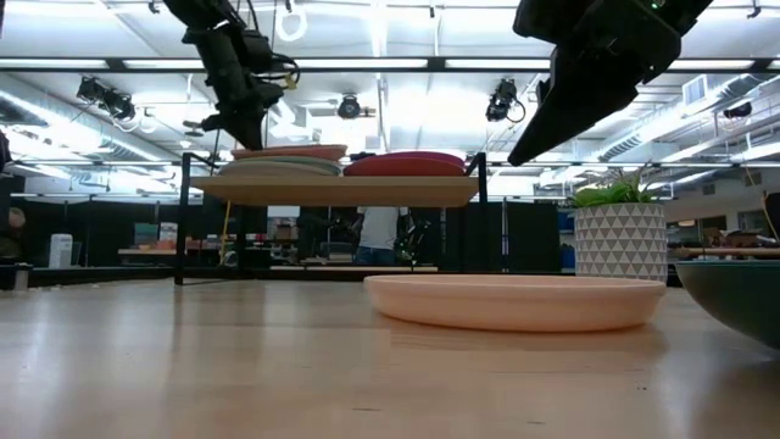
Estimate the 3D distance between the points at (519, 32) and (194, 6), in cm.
52.0
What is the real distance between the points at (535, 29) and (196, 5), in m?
0.53
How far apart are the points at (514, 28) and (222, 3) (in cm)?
51.7
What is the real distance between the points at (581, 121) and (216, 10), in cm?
59.8
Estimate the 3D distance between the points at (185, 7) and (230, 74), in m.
0.11
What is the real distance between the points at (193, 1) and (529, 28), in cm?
52.5
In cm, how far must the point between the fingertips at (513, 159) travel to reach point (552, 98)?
5.8
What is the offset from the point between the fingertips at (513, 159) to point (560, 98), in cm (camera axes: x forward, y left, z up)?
-4.1, -2.0, 3.7
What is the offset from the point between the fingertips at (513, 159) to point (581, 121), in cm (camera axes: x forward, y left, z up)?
-4.7, -3.3, 1.9
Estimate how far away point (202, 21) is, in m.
0.64
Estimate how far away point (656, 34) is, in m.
0.21
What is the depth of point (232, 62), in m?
0.66
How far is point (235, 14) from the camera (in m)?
0.66
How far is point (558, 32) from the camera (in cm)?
31.4
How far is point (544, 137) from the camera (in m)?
0.29
